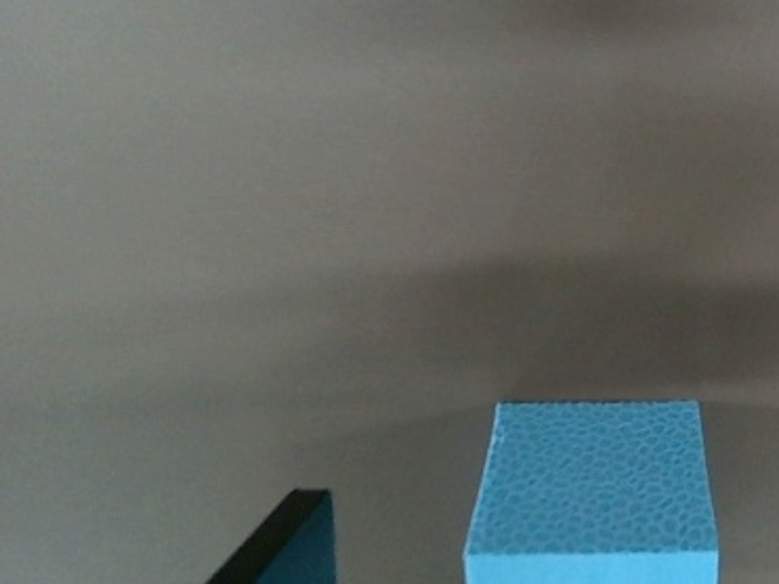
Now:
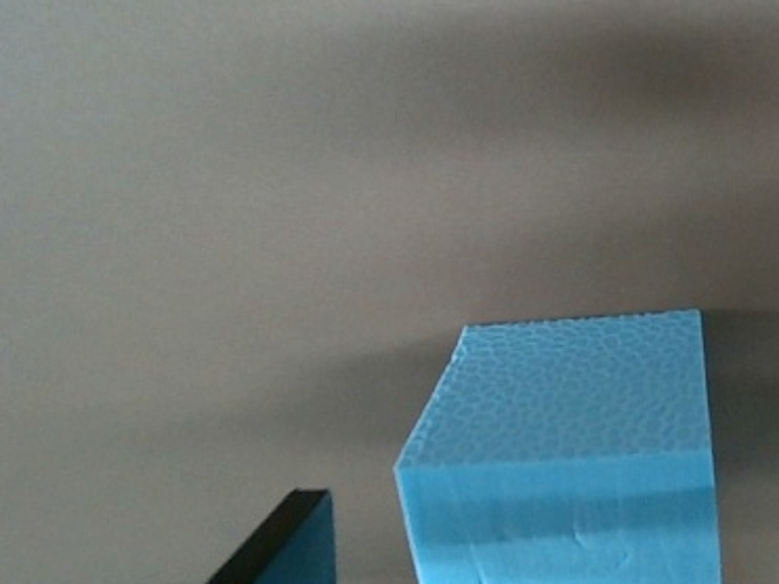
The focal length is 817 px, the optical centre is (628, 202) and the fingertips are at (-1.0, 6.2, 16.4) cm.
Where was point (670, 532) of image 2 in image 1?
out of view
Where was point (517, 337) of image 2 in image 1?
[546, 419]
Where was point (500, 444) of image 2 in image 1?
[548, 535]
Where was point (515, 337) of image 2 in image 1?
[544, 419]
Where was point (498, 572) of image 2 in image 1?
out of view
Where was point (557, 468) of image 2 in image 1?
[596, 561]
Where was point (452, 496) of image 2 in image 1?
[510, 580]
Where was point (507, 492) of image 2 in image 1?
[554, 577]
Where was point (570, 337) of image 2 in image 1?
[591, 423]
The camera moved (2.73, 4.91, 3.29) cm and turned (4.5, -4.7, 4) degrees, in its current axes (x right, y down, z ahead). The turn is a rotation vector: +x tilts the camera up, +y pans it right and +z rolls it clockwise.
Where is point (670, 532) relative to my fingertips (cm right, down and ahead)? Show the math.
Match in image 1: out of view, so can't triangulate
Depth ≈ 15.1 cm
Right of the camera = (x - centre x) * depth / focal length = (670 - 628) * 15.1 / 817 = 0.8 cm
Down from the camera = (y - centre y) * depth / focal length = (532 - 202) * 15.1 / 817 = 6.1 cm
From the fingertips = (right, down, depth) - fingertips = (0.8, 6.1, 15.1) - (-1.0, 6.2, 16.4) = (1.8, -0.1, -1.3) cm
If I closed now, would that point be between the fingertips? yes
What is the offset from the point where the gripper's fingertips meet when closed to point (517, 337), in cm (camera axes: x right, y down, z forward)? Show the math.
Match in image 1: (546, 419)
Lens distortion: small
Without the rotation = (546, 419) rotated by (-4.5, 4.7, -4) degrees = (630, 491)
Disparity in y = 491 - 337 = 154 px
Pixels from centre = 491 - 202 = 289 px
Depth = (focal length * move down - pixels from centre * move ahead) / disparity = (817 * 4.91 - 289 * 3.29) / 154 = (4011.47 - 950.81) / 154 = 3060.66 / 154 = 19.9 cm
Right of the camera = (x - centre x) * depth / focal length = (517 - 628) * 19.9 / 817 = -2.7 cm
Down from the camera = (y - centre y) * depth / focal length = (337 - 202) * 19.9 / 817 = 3.3 cm
From the fingertips = (right, down, depth) - fingertips = (-2.7, 3.3, 19.9) - (-1.0, 6.2, 16.4) = (-1.7, -2.9, 3.5) cm
If I closed now, would that point be between the fingertips? no
